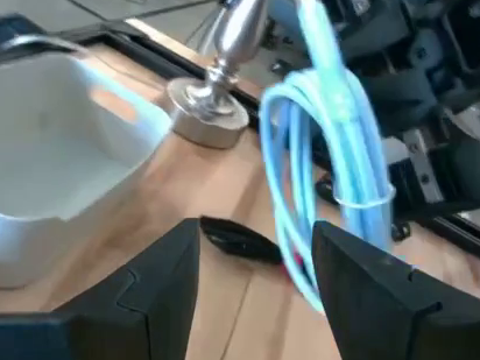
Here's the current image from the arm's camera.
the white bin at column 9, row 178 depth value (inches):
12.9
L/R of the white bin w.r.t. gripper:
left
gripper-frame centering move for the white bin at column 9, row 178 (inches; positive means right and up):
[-7.8, -2.5]
